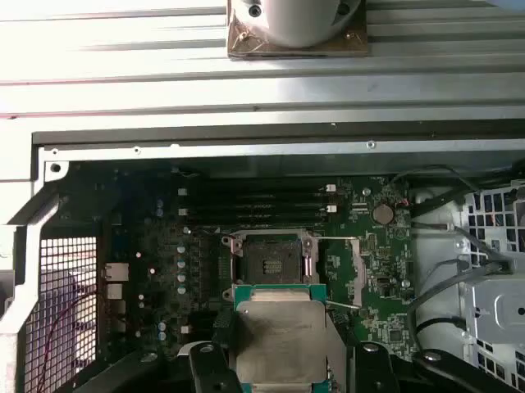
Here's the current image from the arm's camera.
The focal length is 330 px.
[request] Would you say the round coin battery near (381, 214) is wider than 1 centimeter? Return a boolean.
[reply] True
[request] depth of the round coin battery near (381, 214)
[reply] 0.329 meters
